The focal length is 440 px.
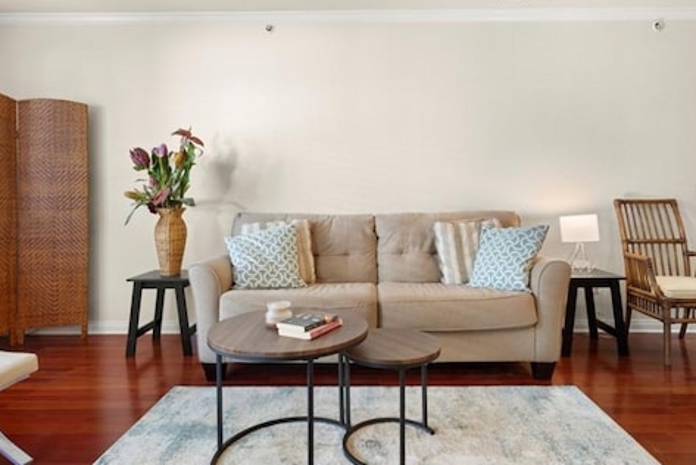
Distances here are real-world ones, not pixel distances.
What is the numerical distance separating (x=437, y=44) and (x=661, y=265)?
8.04ft

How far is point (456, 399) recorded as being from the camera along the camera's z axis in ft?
7.29

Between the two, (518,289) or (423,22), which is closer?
(518,289)

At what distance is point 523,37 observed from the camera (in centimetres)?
333

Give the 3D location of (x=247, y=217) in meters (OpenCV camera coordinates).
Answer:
(-0.74, -0.12, 3.26)

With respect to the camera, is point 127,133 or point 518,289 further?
point 127,133

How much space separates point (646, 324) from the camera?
133 inches

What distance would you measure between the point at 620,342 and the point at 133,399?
2.97 metres

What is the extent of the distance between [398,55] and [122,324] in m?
3.06

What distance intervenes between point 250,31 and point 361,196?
1580 millimetres

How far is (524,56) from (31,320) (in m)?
4.25

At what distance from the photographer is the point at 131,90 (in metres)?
3.51

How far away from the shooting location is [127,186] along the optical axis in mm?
3545

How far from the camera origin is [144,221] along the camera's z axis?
3552mm

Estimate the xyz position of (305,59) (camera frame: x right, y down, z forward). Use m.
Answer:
(-0.34, -1.38, 3.43)

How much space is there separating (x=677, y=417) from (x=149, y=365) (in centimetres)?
291

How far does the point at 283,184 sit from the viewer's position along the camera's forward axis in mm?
3502

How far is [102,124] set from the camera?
353 cm

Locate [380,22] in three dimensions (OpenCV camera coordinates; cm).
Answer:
(26, -167, 338)

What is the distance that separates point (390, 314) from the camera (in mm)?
2531
